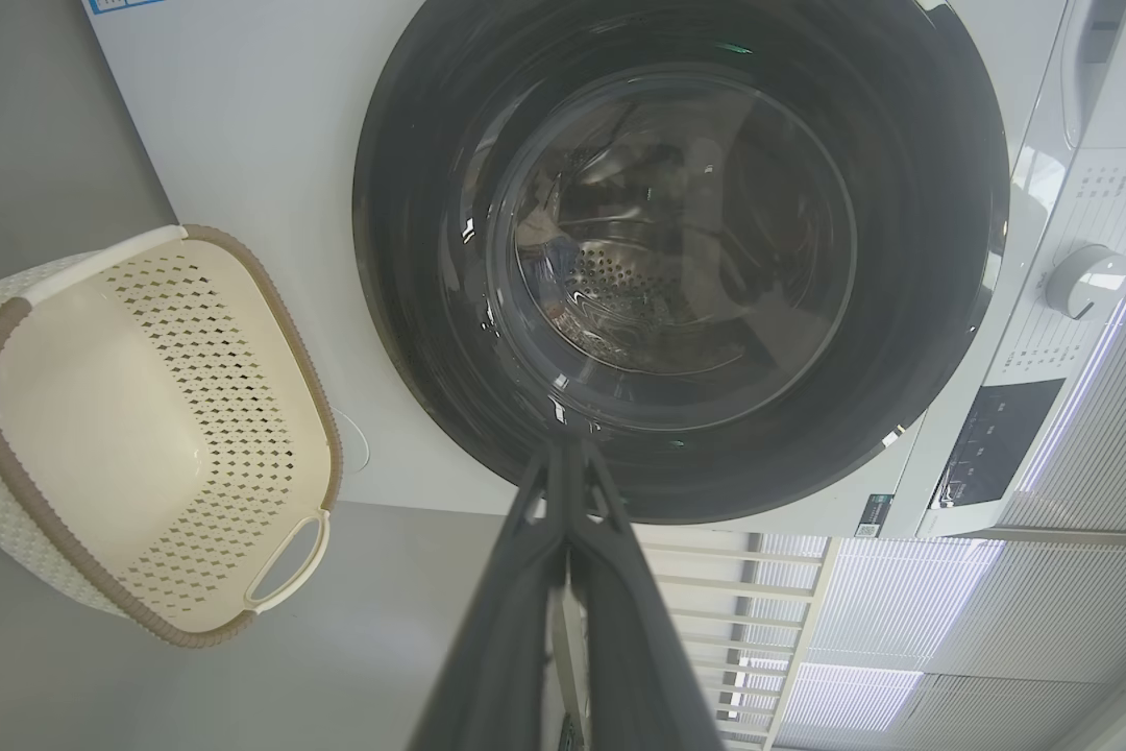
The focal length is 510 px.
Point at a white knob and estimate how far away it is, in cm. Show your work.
Location: (1085, 283)
Edge pixels: (1070, 317), (1105, 247)
Span in pixels = √((1105 − 1070)² + (317 − 247)²) = 78 px
Actual span ≈ 5.7 cm
Depth = focal length × actual span / span in pixels = 510 × 5.7 / 78 = 37.3 cm
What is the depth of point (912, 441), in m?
0.496
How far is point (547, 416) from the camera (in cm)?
51.0
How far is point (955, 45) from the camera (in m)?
0.286
